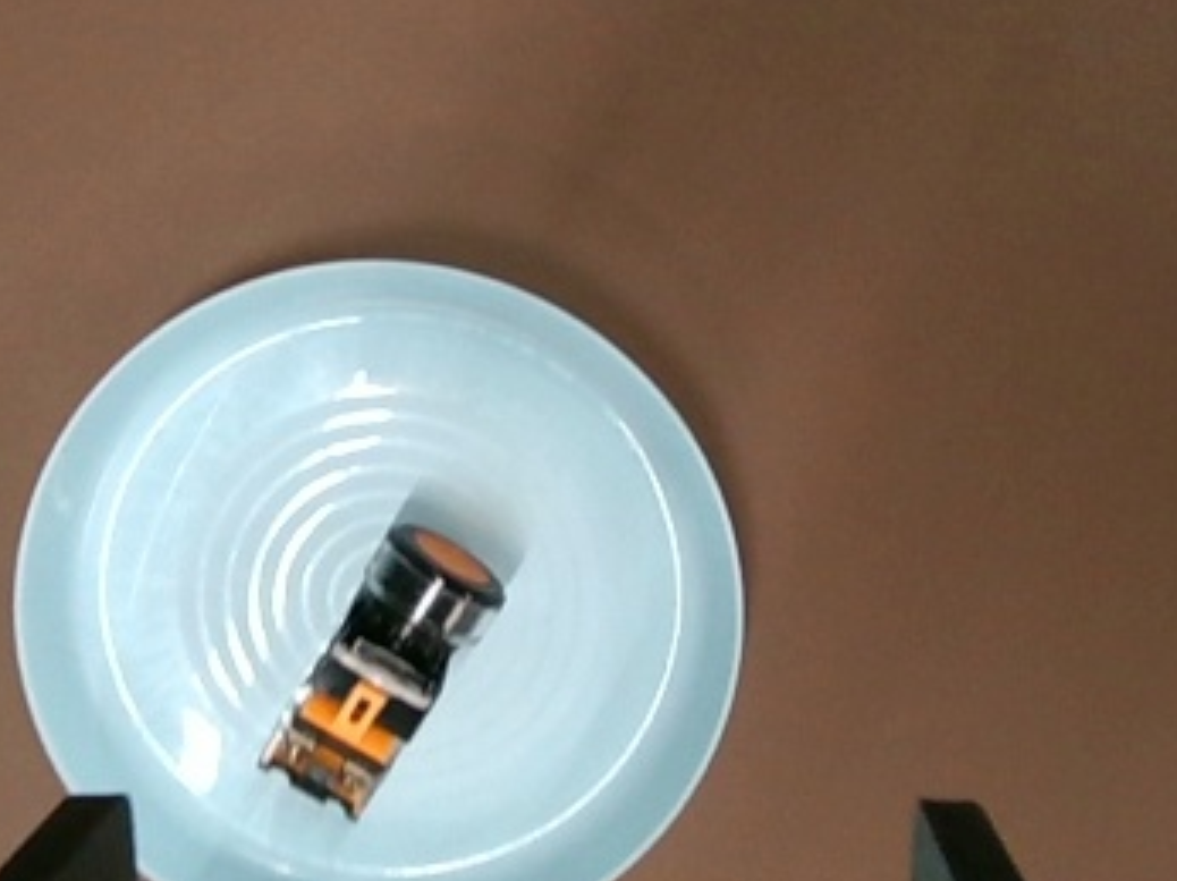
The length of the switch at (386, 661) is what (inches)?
3 inches
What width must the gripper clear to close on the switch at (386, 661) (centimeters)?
3 centimeters
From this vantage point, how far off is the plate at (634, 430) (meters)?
0.34 meters
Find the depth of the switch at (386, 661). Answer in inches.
13 inches
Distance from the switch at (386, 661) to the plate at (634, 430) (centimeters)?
8 centimeters
